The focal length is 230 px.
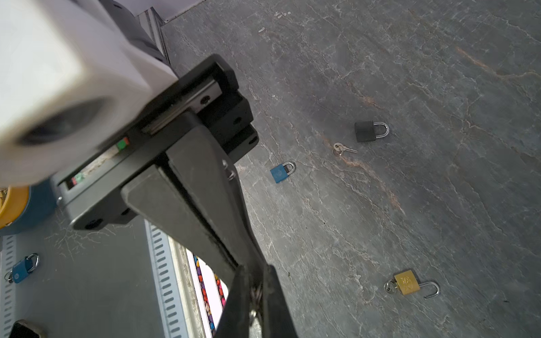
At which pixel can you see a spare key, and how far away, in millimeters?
[342, 149], 406 millimeters

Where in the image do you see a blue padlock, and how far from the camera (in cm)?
[280,172], 41.0 cm

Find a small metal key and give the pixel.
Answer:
(254, 296)

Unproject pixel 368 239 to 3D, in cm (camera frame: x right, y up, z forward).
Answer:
(14.8, -10.0, 37.5)

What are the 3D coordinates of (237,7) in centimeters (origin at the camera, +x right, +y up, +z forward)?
(-8.1, 36.6, 51.7)

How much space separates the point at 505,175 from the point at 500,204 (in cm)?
4.1

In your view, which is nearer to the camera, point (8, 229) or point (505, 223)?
point (505, 223)

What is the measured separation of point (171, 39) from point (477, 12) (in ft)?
2.06

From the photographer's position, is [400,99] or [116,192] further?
[400,99]

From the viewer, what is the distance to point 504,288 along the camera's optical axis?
33.7cm

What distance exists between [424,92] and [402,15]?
0.16 meters

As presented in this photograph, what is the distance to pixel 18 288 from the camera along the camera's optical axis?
18.44 inches

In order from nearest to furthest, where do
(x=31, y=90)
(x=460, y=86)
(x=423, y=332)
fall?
(x=31, y=90) → (x=423, y=332) → (x=460, y=86)

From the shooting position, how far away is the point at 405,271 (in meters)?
0.35

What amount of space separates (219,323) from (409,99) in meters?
0.45

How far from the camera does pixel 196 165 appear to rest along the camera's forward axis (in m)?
0.10

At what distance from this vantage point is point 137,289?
423 mm

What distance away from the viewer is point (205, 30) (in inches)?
20.48

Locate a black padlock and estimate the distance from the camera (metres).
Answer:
(365,131), 0.399 metres

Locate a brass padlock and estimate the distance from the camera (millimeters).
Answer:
(407, 282), 347 millimeters

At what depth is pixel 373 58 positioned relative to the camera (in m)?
0.43

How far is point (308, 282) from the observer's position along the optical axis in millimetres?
377
